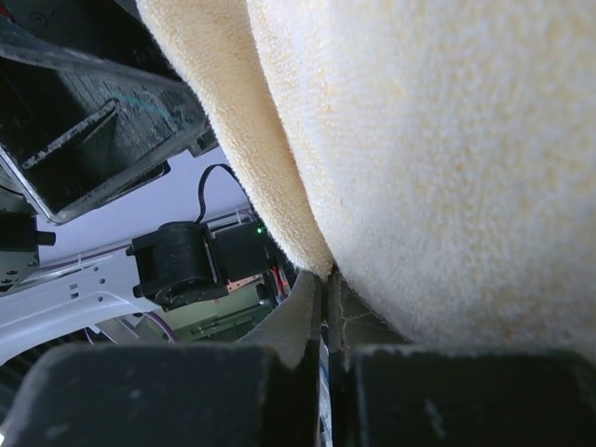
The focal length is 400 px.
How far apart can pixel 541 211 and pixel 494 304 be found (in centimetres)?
2.2

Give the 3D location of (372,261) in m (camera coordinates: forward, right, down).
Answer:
(0.106, 0.020, 0.010)

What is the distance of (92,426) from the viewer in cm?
3.2

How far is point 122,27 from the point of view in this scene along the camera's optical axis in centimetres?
19.9

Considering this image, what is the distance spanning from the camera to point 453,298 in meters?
0.08

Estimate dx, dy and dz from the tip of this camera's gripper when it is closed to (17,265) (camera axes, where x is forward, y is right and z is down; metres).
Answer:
(0.132, -0.196, 0.011)

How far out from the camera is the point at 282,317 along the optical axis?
0.308 feet

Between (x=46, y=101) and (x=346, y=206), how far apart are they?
123 millimetres

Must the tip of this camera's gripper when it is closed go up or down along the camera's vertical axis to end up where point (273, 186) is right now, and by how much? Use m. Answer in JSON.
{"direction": "up", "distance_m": 0.030}

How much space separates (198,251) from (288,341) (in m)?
0.39

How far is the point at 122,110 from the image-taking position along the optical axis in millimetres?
144

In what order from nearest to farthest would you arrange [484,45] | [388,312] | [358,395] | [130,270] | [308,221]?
1. [358,395]
2. [484,45]
3. [388,312]
4. [308,221]
5. [130,270]

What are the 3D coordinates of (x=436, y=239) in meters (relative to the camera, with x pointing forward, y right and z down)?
(0.083, 0.029, 0.003)

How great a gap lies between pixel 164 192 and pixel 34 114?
2.043 feet

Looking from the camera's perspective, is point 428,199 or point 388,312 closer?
point 428,199

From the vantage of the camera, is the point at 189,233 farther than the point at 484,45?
Yes

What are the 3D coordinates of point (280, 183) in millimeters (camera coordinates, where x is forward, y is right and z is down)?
(136, -5, -13)

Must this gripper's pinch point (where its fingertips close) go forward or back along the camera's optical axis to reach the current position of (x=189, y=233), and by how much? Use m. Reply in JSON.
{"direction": "forward", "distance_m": 0.304}

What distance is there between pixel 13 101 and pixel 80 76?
0.116ft

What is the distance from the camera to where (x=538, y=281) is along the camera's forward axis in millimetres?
63

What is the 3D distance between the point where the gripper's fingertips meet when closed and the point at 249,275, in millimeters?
323

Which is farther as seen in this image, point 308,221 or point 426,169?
point 308,221

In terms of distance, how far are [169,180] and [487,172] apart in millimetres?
738

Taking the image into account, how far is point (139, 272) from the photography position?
431 millimetres

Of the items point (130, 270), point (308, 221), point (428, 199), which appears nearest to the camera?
point (428, 199)

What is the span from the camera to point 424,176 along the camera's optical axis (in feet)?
0.26

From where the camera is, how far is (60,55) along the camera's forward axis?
143mm
